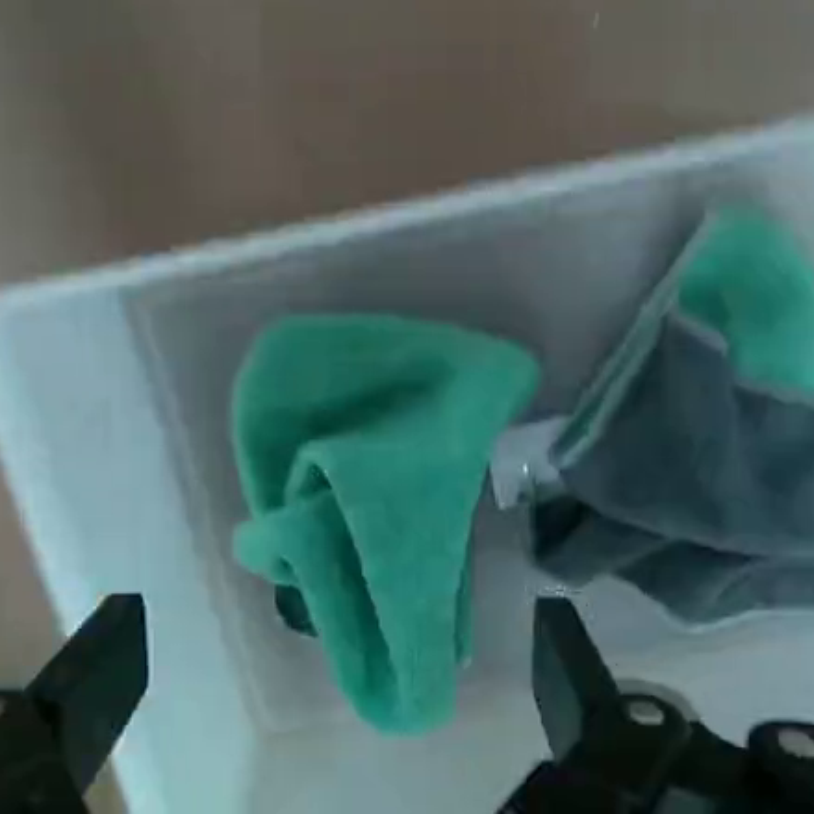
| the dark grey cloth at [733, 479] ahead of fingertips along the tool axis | 11 centimetres. |
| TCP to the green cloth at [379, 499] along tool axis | 9 centimetres. |
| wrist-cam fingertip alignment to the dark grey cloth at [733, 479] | Right by 13 centimetres, up by 0 centimetres. |
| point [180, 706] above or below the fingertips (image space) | Below. |
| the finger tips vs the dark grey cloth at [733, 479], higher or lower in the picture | Lower. |
